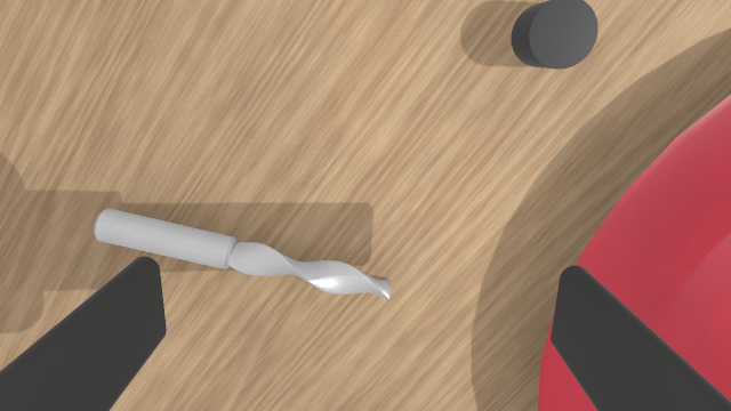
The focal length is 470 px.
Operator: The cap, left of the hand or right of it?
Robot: Right.
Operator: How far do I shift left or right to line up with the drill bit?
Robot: Left: 1.8 in.
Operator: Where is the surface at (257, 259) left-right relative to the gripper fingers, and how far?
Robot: Left: 1.4 in.
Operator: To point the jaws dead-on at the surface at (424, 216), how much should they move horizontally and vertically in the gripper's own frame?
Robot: Right: 0.9 in / up: 0.2 in.
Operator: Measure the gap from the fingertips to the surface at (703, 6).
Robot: 5.4 in.
